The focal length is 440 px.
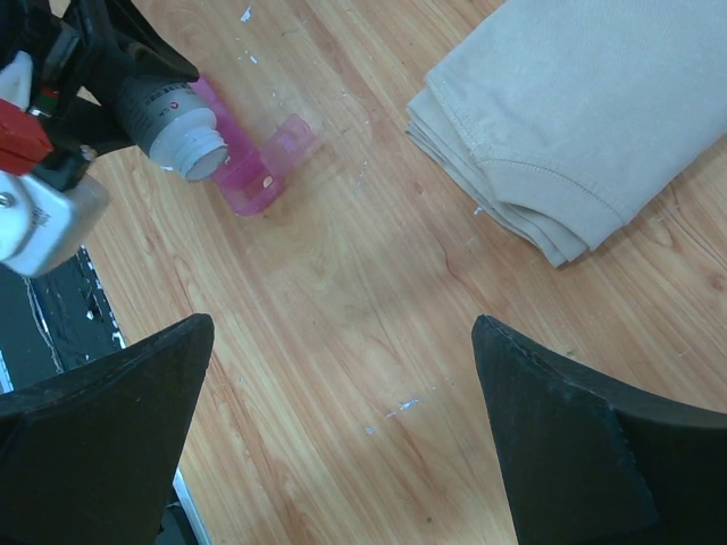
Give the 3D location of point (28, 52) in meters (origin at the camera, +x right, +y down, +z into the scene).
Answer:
(-0.131, -0.086, 0.173)

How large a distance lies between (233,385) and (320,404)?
0.07m

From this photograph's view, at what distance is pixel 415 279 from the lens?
0.972ft

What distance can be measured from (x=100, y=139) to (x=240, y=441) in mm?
220

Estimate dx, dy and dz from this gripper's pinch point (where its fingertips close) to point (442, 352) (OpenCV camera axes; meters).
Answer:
(0.060, 0.034, 0.137)

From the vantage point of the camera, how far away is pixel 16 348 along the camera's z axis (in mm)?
383

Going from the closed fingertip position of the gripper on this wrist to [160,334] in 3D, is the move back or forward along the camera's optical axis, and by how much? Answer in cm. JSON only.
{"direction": "back", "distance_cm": 2.6}

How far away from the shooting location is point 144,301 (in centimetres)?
35.5

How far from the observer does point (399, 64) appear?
12.55 inches

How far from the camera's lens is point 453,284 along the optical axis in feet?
0.95

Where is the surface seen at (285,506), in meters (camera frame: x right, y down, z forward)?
(-0.051, 0.163, 0.302)

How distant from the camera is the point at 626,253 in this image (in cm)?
26.3

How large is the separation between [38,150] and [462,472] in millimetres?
269

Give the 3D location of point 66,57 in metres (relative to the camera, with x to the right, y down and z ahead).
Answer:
(-0.120, -0.086, 0.178)

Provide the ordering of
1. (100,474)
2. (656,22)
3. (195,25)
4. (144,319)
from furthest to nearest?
(195,25) → (144,319) → (656,22) → (100,474)

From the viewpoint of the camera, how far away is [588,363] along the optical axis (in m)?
0.26

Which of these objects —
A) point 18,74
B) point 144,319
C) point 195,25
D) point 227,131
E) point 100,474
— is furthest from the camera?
point 195,25

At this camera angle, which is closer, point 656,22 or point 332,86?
point 656,22

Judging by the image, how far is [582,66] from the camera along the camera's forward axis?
0.839ft

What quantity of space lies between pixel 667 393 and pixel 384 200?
20.7 cm

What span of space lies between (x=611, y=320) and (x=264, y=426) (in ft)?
0.78

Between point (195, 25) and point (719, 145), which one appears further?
point (195, 25)

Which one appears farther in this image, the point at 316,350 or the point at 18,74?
the point at 316,350

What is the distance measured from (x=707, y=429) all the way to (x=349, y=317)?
10.24 inches

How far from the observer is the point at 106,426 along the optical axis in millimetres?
90

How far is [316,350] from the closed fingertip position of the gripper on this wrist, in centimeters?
16.7

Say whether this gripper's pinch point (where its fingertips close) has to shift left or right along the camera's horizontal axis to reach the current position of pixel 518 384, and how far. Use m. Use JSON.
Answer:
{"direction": "right", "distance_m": 0.045}
